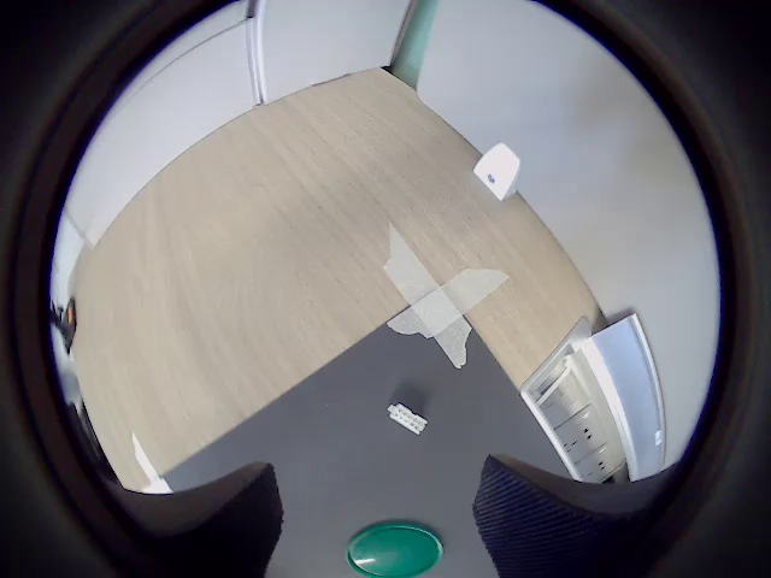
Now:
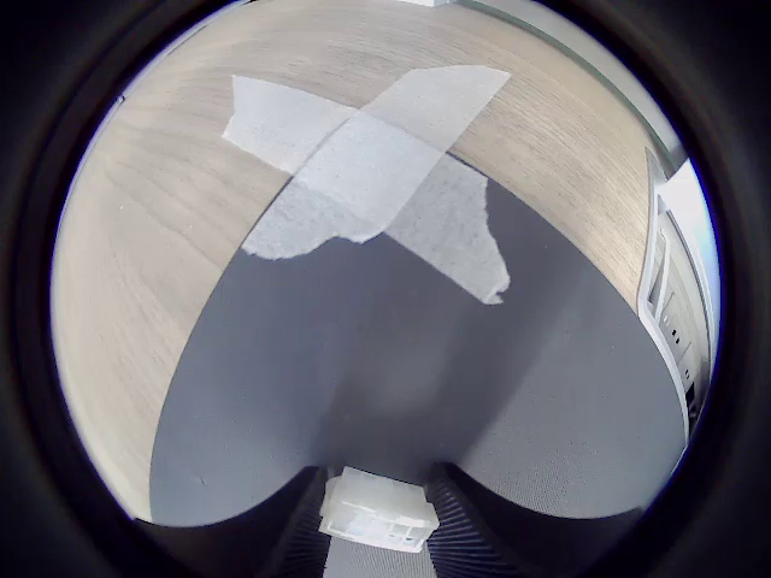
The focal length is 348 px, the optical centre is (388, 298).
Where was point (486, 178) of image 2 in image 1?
[471, 328]
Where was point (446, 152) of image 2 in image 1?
[462, 314]
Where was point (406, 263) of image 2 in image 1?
[437, 347]
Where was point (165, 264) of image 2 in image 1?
[347, 312]
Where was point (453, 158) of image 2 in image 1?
[464, 317]
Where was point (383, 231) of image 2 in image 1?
[433, 336]
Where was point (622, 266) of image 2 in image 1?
[517, 372]
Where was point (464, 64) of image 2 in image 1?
[489, 268]
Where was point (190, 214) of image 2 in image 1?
[365, 298]
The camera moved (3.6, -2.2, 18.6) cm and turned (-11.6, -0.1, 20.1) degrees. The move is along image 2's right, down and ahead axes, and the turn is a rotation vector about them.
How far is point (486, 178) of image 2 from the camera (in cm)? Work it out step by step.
Match in image 1: (471, 328)
Lens distortion: too large to triangulate
Depth ≈ 8.8 cm
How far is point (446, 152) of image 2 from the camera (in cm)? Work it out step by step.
Match in image 1: (462, 314)
Lens distortion: too large to triangulate
Depth ≈ 8.9 cm
